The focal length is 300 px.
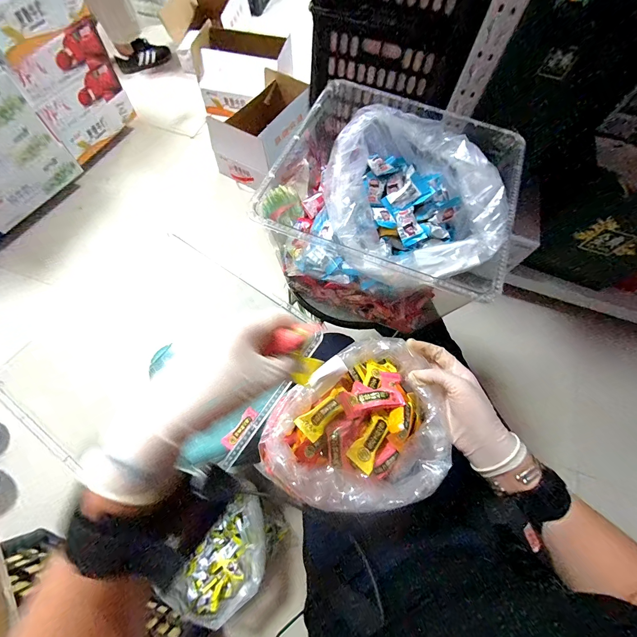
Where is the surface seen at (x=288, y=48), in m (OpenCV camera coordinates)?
(-0.117, -1.068, 1.178)

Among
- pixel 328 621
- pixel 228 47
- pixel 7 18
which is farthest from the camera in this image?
pixel 228 47

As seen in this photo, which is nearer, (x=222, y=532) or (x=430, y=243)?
(x=430, y=243)

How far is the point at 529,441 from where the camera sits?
105.5cm

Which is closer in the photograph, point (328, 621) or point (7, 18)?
point (328, 621)

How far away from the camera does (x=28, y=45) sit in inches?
32.56

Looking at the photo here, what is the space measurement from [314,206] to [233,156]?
29.85 inches

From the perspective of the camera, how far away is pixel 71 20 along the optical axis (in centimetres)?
88.9

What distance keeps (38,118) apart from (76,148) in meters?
0.125

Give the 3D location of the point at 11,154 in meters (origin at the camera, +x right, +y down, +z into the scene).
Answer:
(-0.893, -0.477, 0.866)

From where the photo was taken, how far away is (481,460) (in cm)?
32.5

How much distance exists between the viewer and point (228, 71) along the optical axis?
115.6 centimetres

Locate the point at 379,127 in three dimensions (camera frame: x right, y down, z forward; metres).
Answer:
(0.073, -0.228, 0.357)

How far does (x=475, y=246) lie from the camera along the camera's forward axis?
1.127ft

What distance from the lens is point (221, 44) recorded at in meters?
1.151

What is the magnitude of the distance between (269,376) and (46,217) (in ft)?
4.087

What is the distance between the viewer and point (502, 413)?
3.607 feet

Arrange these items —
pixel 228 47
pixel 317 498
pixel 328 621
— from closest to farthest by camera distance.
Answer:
1. pixel 317 498
2. pixel 328 621
3. pixel 228 47

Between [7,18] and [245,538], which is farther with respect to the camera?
[7,18]

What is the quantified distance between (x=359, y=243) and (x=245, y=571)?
0.667 meters

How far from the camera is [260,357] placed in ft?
0.723

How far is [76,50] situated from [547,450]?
6.541 ft

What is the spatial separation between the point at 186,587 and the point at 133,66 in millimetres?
1941
